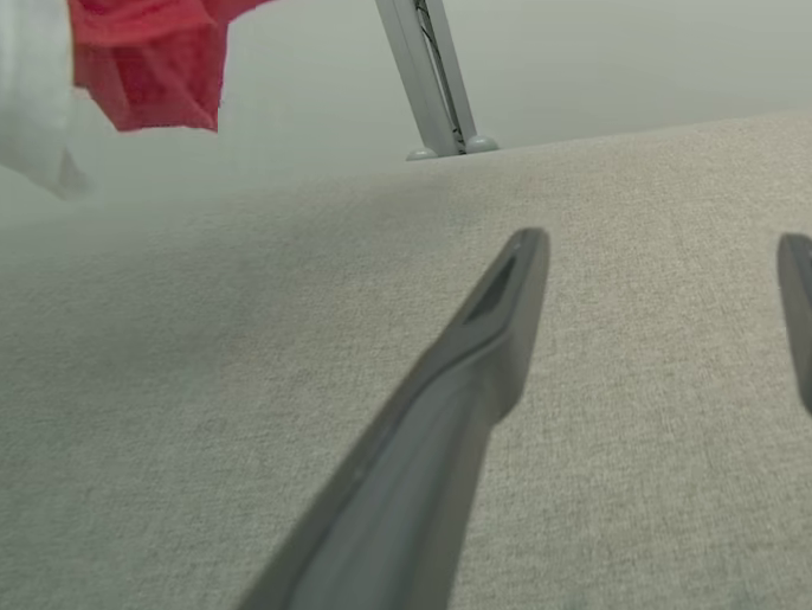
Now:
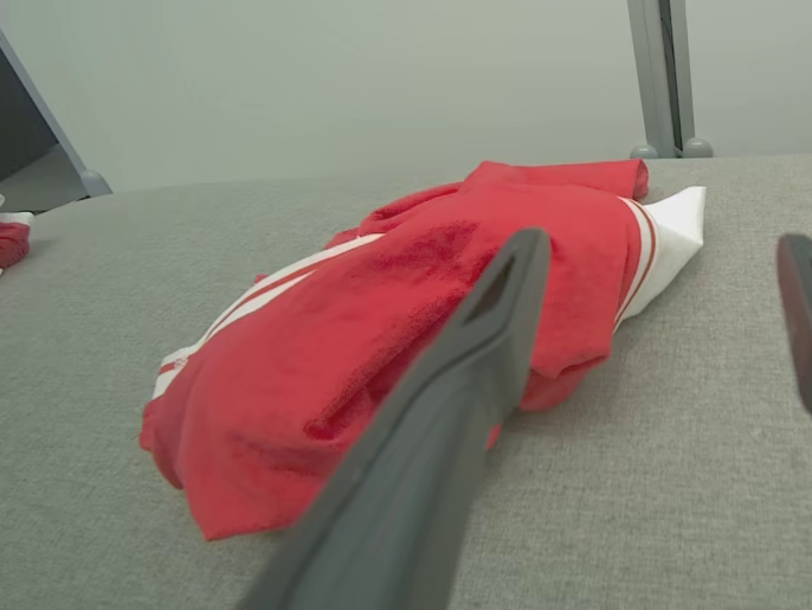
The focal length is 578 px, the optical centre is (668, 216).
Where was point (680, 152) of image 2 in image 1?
[463, 149]
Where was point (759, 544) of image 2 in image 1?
hidden
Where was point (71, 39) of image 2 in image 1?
out of view
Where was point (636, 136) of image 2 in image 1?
[412, 142]
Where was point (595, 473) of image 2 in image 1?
[234, 540]
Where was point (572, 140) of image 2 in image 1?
[337, 150]
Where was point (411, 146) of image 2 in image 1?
[139, 177]
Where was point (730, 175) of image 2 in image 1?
[469, 171]
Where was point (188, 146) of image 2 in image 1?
out of view
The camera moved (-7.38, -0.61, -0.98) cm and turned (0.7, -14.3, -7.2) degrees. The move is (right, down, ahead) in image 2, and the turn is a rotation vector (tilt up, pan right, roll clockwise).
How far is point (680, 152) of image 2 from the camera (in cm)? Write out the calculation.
Same point in image 1: (463, 149)
Lens distortion: small
Corrected for the turn = (463, 149) rotated by (-0.7, 14.3, 7.2) degrees = (624, 144)
Shift in x = 624 - 680 = -56 px
Pixels from centre = 624 - 668 = -44 px
Depth = (focal length * move right - pixels from centre * move ahead) / shift = (578 * (-7.38) - (-44) * (-0.98)) / (-56) = (-4265.64 - 43.12) / (-56) = -4308.76 / (-56) = 76.9 cm
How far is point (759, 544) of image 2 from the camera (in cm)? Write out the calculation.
Same point in image 1: hidden, so can't triangulate
Depth by eye: about 18.6 cm
